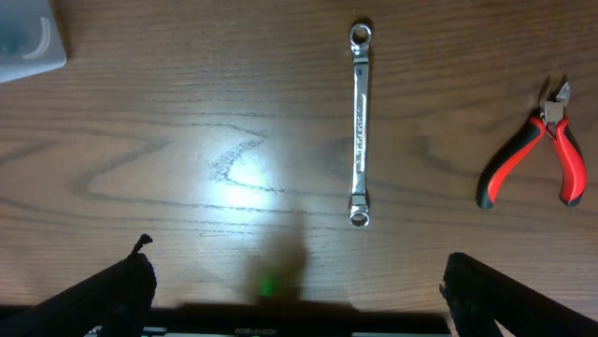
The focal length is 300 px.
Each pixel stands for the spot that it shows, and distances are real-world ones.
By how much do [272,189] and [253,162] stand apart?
0.030m

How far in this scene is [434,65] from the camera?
0.731 feet

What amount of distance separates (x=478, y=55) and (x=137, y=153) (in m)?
0.285

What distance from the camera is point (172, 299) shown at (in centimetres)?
33.9

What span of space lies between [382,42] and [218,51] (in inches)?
4.80

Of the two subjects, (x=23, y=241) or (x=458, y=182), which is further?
(x=23, y=241)

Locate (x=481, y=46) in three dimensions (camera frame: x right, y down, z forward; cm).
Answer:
(13.3, -8.6, 21.5)

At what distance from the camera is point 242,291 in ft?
1.072

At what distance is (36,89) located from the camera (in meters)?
0.248

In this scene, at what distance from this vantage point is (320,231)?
289 millimetres

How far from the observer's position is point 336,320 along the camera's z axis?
1.104 ft

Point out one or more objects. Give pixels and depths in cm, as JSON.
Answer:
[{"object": "slim silver metal wrench", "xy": [360, 122], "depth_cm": 23.8}]

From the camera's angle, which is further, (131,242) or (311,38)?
(131,242)

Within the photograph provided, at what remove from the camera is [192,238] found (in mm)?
301

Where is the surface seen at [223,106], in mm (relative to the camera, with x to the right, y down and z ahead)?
(-59, -49, 245)

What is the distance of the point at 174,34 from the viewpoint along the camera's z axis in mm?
225

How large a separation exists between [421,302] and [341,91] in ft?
0.784

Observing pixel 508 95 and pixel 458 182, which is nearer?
pixel 508 95
